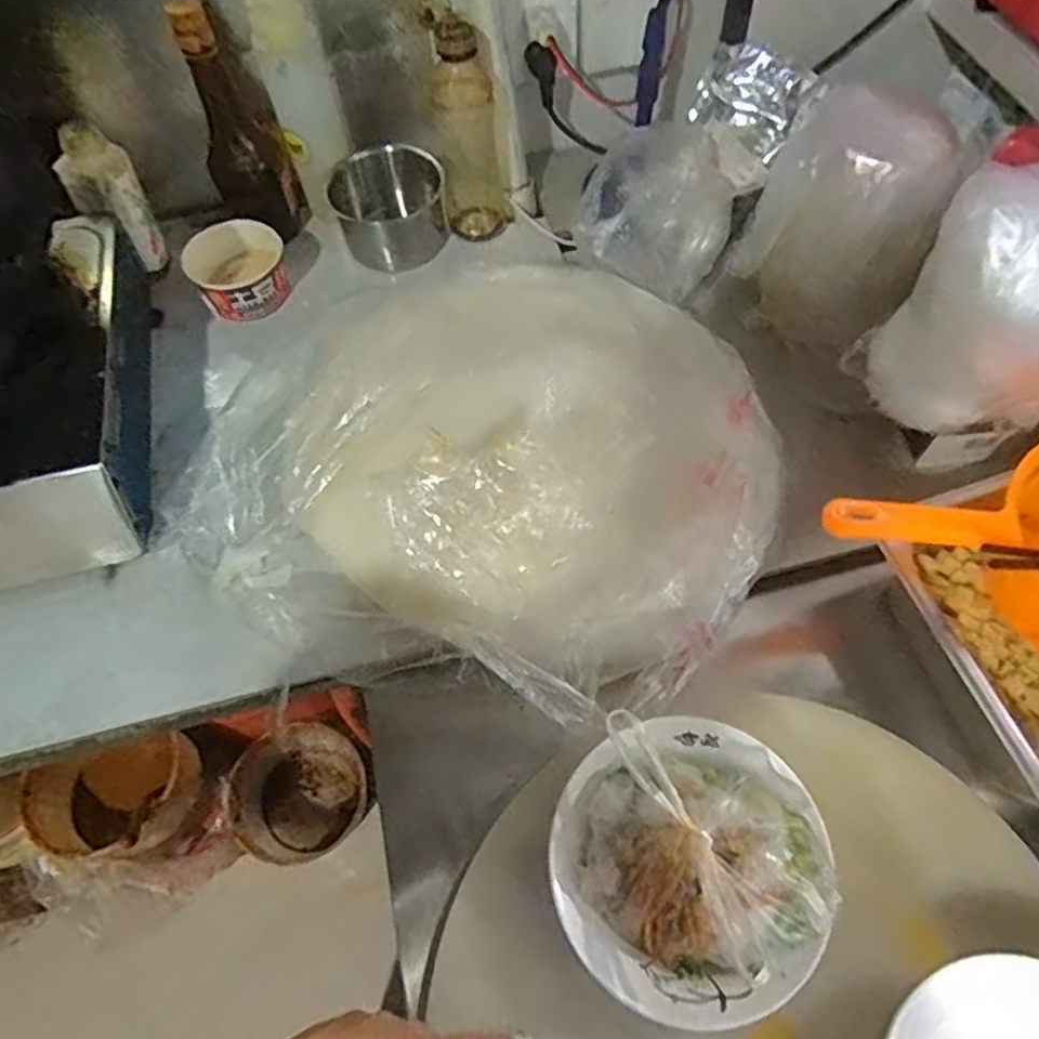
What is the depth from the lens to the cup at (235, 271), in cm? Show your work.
Edges: (181, 269), (287, 269)
Actual size across the line of sight ≈ 11.5 cm
Size in the image = 287 - 181 = 106 px
Focal length ≈ 730 px
Distance = focal length × actual size / size in the image = 730 × 11.5 / 106 = 79.2 cm
